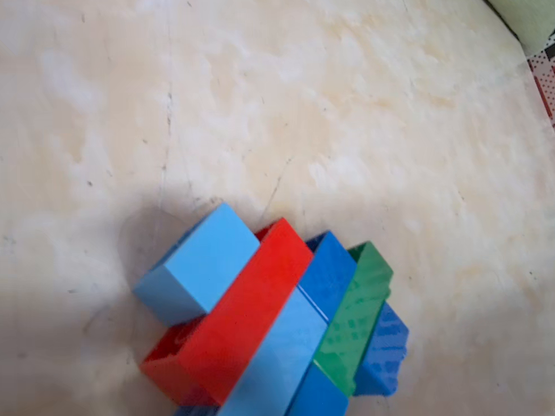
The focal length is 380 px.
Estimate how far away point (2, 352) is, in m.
0.11
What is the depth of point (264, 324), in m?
0.13
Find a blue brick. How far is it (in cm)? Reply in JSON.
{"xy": [183, 288], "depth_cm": 11.4}
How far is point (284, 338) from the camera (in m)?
0.13
